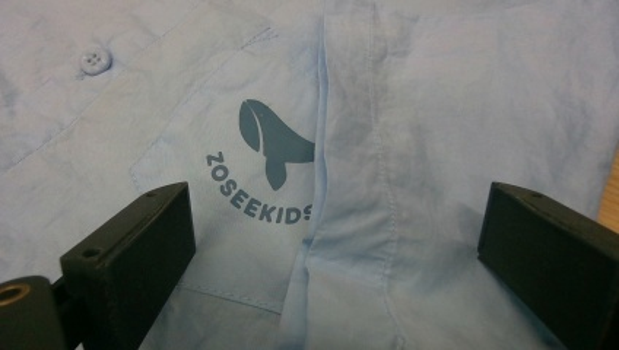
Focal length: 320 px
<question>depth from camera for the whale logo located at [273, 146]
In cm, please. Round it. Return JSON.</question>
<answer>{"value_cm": 13}</answer>
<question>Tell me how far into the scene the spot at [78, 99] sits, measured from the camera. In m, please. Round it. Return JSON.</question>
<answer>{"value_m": 0.16}</answer>
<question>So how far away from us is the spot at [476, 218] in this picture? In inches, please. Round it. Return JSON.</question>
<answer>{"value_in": 4}</answer>
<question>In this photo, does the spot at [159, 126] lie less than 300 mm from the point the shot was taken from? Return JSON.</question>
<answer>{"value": true}</answer>
